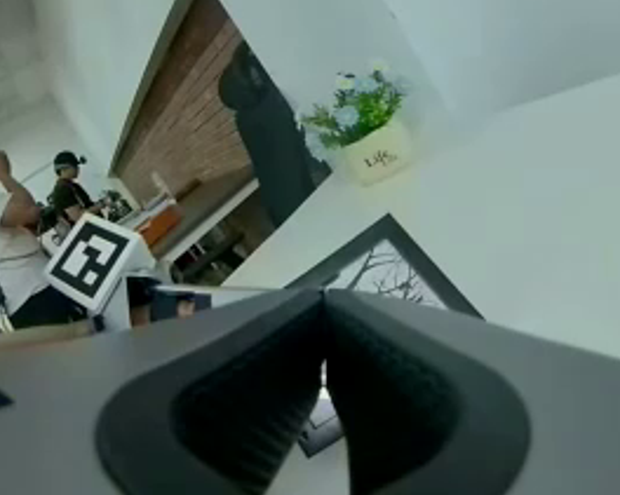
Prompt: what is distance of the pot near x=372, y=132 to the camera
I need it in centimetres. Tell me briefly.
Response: Approximately 53 cm.

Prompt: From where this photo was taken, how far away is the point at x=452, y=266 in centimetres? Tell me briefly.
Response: About 32 cm from the camera.

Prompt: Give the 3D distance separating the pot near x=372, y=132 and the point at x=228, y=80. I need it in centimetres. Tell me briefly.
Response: About 71 cm apart.

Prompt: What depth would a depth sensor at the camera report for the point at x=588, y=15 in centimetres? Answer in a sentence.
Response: The point at x=588, y=15 sits about 40 cm away.

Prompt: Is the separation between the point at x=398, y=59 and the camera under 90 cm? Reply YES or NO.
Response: YES

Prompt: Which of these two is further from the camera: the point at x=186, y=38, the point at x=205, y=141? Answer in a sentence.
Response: It would be the point at x=205, y=141.

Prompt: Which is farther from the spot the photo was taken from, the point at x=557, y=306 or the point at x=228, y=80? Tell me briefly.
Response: The point at x=228, y=80, by depth.

